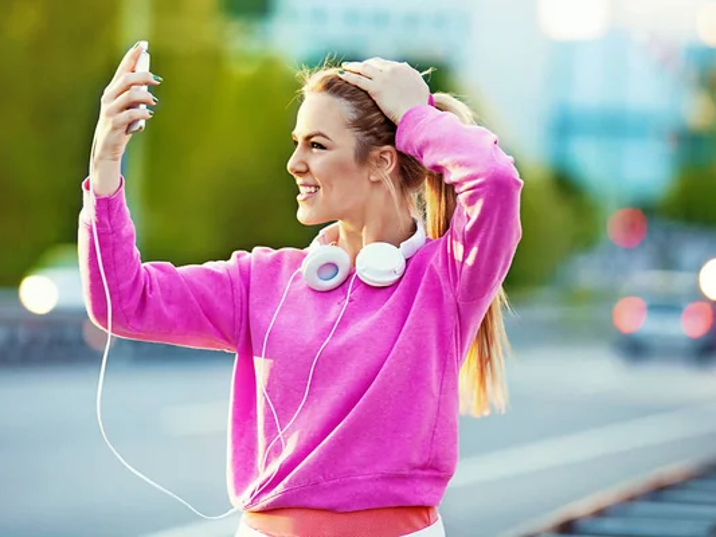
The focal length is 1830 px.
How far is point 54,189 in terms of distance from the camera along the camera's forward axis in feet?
131

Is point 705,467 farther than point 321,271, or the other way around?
point 705,467

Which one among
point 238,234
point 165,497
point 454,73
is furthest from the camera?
point 454,73

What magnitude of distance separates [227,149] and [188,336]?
149ft

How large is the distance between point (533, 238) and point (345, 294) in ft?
210

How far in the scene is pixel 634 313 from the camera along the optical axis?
27645mm

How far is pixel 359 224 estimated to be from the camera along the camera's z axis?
10.9ft

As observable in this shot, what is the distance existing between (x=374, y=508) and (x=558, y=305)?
178 feet

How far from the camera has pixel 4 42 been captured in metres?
37.7

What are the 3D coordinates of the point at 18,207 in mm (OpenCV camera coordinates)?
(-7419, -1334, 39898)

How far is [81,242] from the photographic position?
3.14 m

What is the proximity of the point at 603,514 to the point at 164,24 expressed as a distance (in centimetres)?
3908

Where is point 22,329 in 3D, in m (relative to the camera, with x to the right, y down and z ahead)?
(-4.39, 0.80, 23.89)

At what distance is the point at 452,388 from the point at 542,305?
5196 cm

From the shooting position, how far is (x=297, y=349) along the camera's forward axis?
312 cm

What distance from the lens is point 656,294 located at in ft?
92.6

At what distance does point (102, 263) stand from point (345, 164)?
1.56 ft

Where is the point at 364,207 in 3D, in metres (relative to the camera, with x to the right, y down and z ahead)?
(0.01, -0.11, 3.32)

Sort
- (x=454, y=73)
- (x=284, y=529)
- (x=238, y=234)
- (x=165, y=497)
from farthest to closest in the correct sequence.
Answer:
(x=454, y=73) → (x=238, y=234) → (x=165, y=497) → (x=284, y=529)

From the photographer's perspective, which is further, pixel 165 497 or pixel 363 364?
pixel 165 497

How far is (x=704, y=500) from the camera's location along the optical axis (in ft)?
28.8

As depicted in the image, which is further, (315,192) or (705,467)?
(705,467)

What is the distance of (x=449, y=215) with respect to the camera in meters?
3.46
